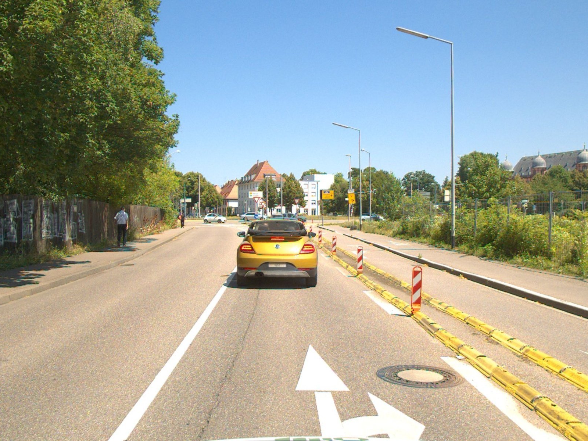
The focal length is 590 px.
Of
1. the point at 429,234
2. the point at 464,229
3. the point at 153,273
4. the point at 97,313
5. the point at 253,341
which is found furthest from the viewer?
the point at 429,234

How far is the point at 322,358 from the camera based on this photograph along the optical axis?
6.58 meters

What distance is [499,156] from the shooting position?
136 feet

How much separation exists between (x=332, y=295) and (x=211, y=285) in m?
3.12

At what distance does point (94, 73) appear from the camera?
455 inches

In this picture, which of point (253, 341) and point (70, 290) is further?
point (70, 290)

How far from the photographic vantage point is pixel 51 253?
17569 mm

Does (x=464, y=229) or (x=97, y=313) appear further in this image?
(x=464, y=229)

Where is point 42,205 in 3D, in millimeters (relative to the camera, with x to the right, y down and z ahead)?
(-8357, -483, 19649)

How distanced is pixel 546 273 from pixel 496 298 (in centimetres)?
407

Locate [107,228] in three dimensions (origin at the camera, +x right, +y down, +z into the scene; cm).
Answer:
(-945, 40, 2998)

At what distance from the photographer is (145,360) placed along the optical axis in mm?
6526

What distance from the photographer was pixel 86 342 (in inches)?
298

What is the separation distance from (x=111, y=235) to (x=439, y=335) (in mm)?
25719

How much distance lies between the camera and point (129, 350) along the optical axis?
23.2ft

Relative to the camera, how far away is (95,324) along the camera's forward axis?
29.3 feet

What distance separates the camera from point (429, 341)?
7.68 meters

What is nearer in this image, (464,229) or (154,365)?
(154,365)

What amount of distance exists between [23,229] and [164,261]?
4.76 m

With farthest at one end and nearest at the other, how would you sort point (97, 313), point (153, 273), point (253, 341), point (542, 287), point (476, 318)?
1. point (153, 273)
2. point (542, 287)
3. point (97, 313)
4. point (476, 318)
5. point (253, 341)

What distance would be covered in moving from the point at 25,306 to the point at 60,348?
4.04 meters

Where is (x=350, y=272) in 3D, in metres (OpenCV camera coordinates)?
(1.61, 1.41, 16.91)

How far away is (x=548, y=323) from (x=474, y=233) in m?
15.2
